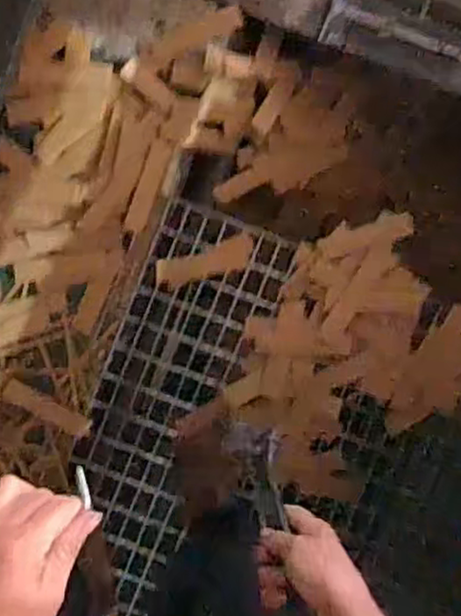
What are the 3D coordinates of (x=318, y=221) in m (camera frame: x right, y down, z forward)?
(0.170, -0.167, 1.333)

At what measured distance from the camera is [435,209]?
1.290 m

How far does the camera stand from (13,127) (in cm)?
115.4

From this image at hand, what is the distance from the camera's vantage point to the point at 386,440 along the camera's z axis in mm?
1245

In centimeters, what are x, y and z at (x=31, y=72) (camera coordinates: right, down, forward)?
(-34.0, -40.1, 114.1)

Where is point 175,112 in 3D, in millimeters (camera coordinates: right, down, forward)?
(-95, -340, 1180)

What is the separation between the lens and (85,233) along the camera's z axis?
118.6 centimetres

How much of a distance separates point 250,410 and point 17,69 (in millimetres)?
706

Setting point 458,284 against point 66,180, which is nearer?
point 66,180

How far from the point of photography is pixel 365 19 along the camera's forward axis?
1.167m

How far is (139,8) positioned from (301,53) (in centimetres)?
29.5

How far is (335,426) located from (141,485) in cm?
36.0

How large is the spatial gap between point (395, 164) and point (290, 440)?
0.537 m

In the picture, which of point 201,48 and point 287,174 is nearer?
point 201,48

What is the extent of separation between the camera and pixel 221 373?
1221 mm

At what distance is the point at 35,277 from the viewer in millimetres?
1200

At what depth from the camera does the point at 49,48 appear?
1.136 m

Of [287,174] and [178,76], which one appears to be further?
[287,174]

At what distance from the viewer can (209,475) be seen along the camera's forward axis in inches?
48.39

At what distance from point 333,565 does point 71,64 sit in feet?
3.043

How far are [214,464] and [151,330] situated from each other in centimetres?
25.9
